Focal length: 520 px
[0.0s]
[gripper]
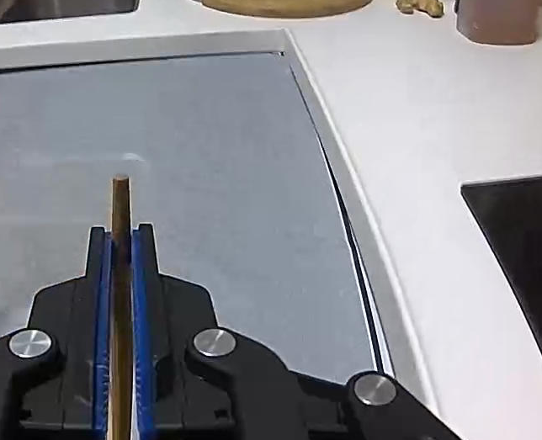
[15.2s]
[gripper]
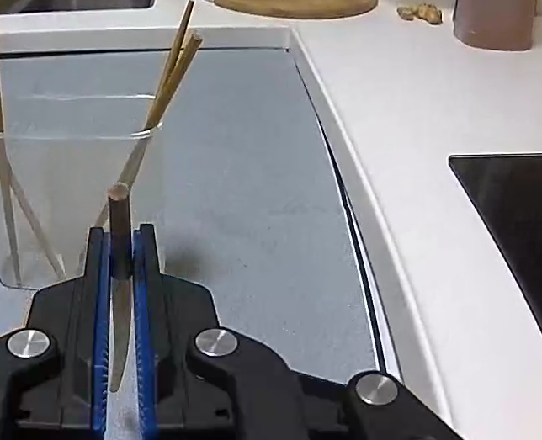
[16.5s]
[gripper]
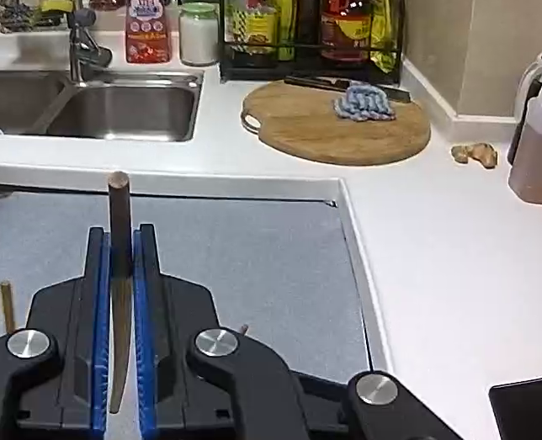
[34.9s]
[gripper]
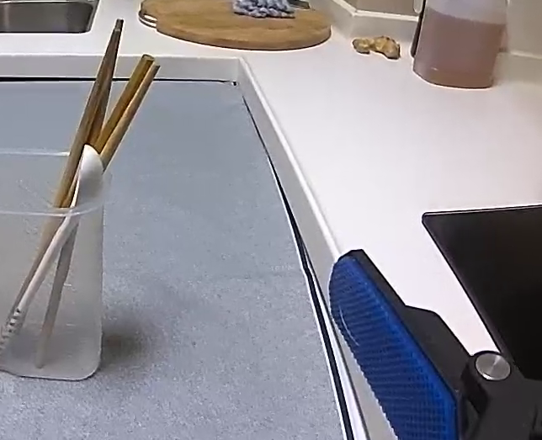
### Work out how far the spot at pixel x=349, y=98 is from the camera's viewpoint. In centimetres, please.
66.5 centimeters

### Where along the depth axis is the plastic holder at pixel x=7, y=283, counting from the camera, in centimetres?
27.4 centimeters

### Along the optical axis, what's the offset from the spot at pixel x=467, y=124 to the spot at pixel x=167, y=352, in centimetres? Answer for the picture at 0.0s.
-46.4 centimeters

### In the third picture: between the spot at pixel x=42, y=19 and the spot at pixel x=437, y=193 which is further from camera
the spot at pixel x=42, y=19

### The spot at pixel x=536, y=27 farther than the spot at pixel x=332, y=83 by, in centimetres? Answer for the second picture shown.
17.6 centimeters

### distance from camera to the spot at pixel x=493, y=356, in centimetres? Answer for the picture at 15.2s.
31.7 centimeters

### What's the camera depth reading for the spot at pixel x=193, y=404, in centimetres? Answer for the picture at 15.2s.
7.7 centimeters

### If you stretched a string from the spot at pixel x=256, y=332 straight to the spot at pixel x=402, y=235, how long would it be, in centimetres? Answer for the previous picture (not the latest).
22.8 centimeters

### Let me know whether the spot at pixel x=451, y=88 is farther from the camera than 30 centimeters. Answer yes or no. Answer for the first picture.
yes

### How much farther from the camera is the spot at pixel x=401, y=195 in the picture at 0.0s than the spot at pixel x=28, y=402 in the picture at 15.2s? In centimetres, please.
38.4 centimeters

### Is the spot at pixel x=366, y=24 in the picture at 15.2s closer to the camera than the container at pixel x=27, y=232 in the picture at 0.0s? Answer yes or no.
no

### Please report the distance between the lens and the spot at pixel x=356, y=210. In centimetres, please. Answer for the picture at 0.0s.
46.3 centimeters

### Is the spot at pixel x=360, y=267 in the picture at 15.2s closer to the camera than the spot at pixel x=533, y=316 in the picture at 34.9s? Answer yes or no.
no

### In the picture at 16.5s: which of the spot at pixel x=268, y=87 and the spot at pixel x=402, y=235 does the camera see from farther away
the spot at pixel x=268, y=87

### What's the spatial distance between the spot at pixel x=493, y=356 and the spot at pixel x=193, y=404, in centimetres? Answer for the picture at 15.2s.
29.8 centimeters

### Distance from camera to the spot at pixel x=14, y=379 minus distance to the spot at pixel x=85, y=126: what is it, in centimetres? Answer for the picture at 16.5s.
-100.9 centimeters

